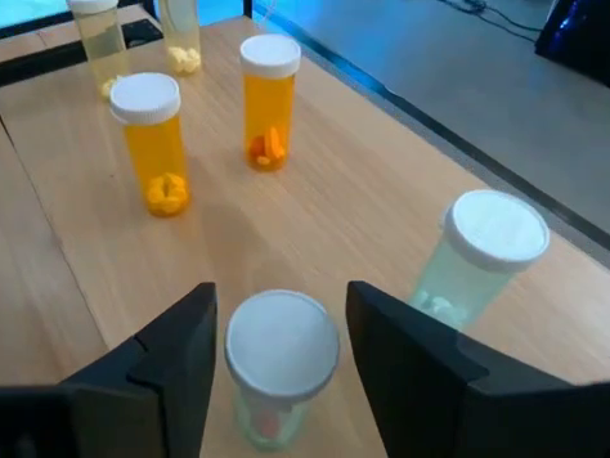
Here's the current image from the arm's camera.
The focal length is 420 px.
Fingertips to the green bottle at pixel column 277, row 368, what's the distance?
22 millimetres
